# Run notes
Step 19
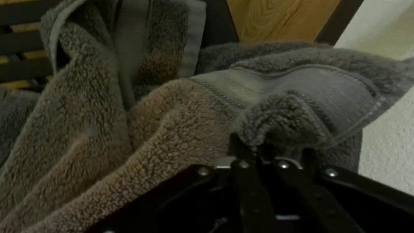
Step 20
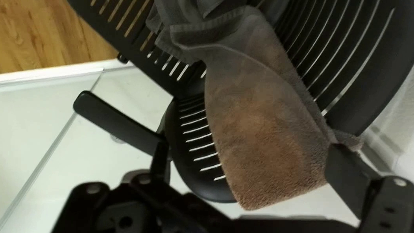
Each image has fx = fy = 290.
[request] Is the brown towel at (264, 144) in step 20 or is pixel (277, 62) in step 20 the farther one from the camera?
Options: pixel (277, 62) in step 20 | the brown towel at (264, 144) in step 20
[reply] pixel (277, 62) in step 20
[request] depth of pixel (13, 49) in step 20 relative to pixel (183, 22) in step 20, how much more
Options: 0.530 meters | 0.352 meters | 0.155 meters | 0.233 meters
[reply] 0.530 meters
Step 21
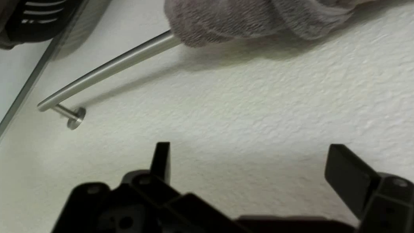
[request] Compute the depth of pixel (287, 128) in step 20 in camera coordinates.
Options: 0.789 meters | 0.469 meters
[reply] 0.469 meters
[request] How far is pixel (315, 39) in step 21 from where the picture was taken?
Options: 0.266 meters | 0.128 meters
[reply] 0.266 meters
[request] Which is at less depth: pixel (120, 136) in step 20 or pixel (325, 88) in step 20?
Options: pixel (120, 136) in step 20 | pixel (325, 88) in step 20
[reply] pixel (325, 88) in step 20
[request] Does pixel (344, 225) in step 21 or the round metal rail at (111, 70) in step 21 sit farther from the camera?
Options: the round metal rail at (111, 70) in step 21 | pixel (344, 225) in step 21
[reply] the round metal rail at (111, 70) in step 21
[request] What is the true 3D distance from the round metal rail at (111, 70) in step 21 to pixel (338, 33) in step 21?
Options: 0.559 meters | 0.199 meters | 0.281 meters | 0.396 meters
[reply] 0.281 meters
